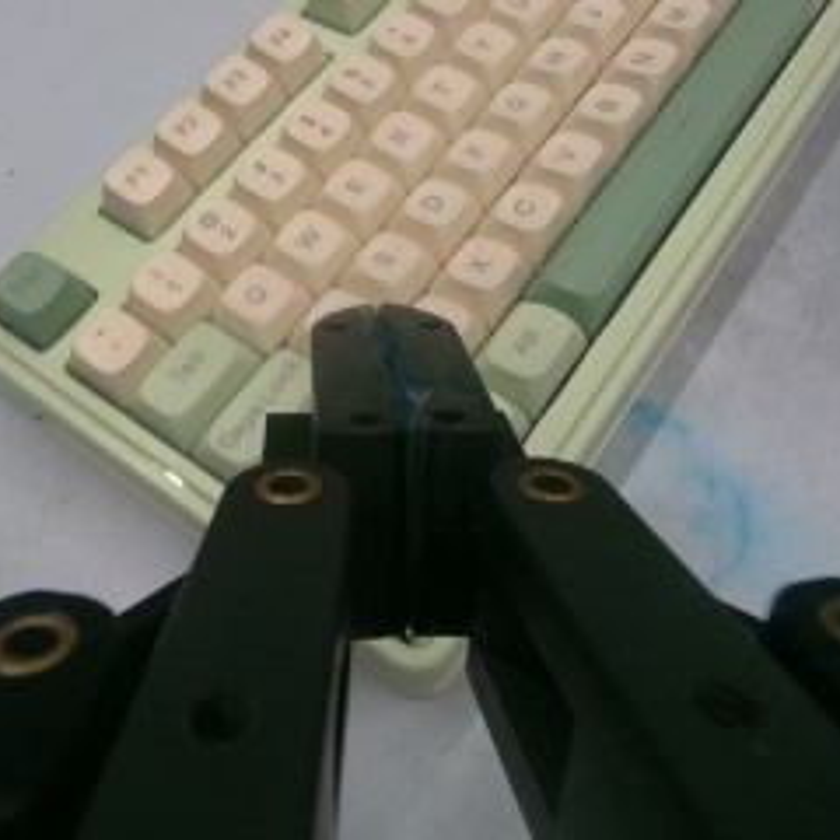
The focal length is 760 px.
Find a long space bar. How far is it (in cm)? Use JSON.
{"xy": [600, 253], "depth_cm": 16.6}
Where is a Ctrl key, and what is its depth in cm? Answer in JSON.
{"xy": [40, 295], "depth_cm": 17.4}
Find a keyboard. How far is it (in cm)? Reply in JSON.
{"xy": [488, 162], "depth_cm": 18.0}
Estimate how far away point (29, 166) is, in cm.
25.3
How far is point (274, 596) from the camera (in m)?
0.06
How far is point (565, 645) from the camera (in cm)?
6.3
